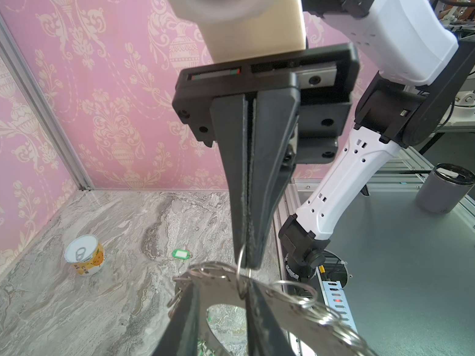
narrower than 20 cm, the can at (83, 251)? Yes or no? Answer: Yes.
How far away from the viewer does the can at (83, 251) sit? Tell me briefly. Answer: In this image, the depth of the can at (83, 251) is roughly 0.500 m.
